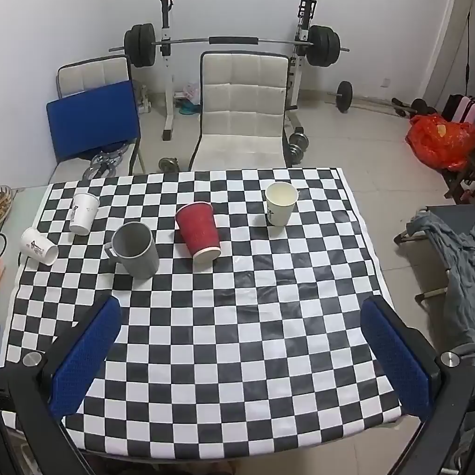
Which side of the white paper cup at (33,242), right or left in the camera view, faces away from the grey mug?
left
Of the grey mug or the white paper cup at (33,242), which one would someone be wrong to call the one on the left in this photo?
the grey mug
